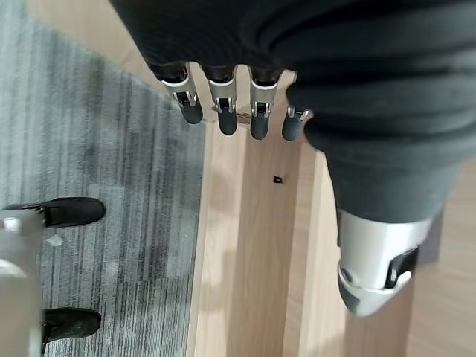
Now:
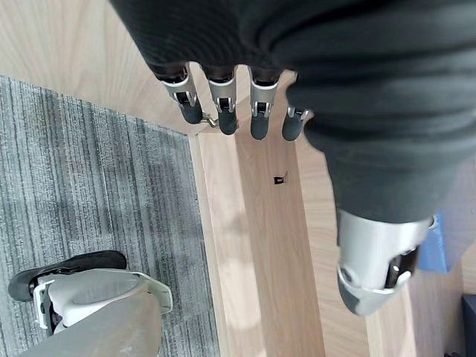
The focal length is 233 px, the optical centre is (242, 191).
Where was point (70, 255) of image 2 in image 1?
[87, 195]
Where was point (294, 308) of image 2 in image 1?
[263, 295]
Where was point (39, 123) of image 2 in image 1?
[87, 80]
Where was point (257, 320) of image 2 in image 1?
[229, 291]
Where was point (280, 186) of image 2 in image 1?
[278, 185]
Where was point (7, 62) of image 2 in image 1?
[75, 26]
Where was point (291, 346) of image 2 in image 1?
[253, 327]
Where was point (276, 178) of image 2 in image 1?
[275, 177]
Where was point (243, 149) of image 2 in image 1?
[251, 144]
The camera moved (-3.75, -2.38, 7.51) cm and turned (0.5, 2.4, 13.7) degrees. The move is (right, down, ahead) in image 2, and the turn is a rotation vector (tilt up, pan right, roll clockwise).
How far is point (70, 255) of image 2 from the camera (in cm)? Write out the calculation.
Match in image 1: (87, 195)
Lens distortion: small
Without the rotation = (87, 195) rotated by (-0.5, -2.4, -13.7) degrees = (78, 236)
Parallax in y = 236 − 255 = -19 px
Pixels from centre = 236 − 191 = 45 px
Depth = (focal length × move down − pixels from centre × move ahead) ÷ parallax = (233 × (-2.38) − 45 × 7.51) ÷ (-19) = (-554.54 − 337.95) ÷ (-19) = -892.49 ÷ (-19) = 47.0 cm
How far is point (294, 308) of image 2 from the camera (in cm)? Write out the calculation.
Match in image 1: (263, 295)
Lens distortion: small
Without the rotation = (263, 295) rotated by (-0.5, -2.4, -13.7) degrees = (278, 290)
Parallax in y = 290 − 308 = -18 px
Pixels from centre = 290 − 191 = 99 px
Depth = (focal length × move down − pixels from centre × move ahead) ÷ parallax = (233 × (-2.38) − 99 × 7.51) ÷ (-18) = (-554.54 − 743.49) ÷ (-18) = -1298.03 ÷ (-18) = 72.1 cm
